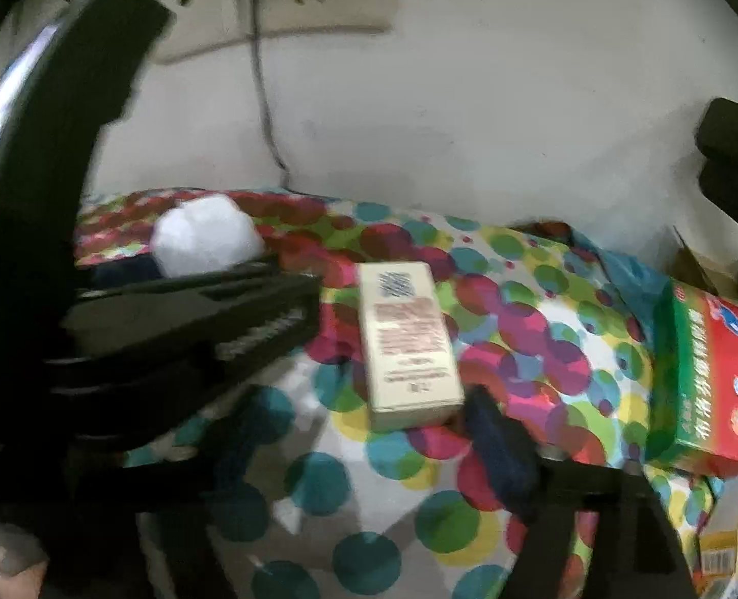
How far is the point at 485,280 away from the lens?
163mm

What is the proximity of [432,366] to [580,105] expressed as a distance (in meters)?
0.166

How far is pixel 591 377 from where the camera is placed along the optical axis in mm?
125

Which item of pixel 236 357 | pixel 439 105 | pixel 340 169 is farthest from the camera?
pixel 340 169

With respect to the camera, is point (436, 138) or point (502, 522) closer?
point (502, 522)

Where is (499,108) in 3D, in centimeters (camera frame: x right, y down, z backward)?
(7.3, -10.7, -14.0)

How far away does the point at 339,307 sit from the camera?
5.89 inches

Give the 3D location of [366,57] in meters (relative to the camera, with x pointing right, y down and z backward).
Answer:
(-0.001, -0.132, -0.133)

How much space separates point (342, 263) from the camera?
6.60 inches

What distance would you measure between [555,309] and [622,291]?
6.8cm

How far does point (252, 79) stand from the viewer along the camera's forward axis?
5.88 inches

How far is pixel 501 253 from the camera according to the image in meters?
0.177

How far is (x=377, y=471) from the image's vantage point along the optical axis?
103 mm

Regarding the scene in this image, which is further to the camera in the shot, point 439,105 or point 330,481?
point 439,105

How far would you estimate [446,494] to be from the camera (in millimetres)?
97

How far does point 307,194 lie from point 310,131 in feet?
0.159

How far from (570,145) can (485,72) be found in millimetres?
67
